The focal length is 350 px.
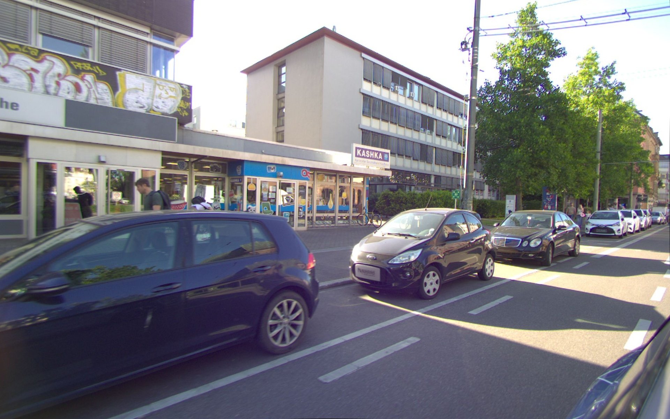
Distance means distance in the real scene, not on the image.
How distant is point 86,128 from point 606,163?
48.9 metres

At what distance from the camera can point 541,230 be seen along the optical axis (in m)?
9.45

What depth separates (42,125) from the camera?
29.9 ft

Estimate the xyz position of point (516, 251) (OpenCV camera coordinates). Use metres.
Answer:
(5.03, 1.19, 9.38)

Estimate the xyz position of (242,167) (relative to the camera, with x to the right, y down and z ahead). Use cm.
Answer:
(-343, -144, 1345)

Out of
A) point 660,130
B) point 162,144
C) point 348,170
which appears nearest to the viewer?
point 162,144

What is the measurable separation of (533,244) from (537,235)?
268 millimetres

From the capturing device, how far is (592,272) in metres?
8.03

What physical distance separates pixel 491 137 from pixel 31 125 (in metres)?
26.2

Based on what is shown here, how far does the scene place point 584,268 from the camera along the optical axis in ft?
28.3

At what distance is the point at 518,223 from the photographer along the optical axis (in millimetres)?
11598

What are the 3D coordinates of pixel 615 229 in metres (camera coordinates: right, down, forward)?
(15.50, 1.29, 18.89)

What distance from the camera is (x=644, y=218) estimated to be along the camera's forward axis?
24.1 meters

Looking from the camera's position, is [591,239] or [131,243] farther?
[591,239]

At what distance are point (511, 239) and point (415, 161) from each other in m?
31.2

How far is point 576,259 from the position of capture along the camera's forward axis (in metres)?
10.0

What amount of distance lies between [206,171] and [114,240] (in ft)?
37.9

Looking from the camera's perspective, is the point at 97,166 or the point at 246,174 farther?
the point at 246,174

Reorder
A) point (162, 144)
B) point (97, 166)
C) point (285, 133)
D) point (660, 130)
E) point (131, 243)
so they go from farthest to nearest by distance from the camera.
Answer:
point (660, 130), point (285, 133), point (162, 144), point (97, 166), point (131, 243)

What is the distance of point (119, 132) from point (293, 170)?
21.6 feet

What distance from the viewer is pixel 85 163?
993cm

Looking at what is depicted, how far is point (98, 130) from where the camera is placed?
10.0 meters

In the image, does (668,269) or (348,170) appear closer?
(668,269)
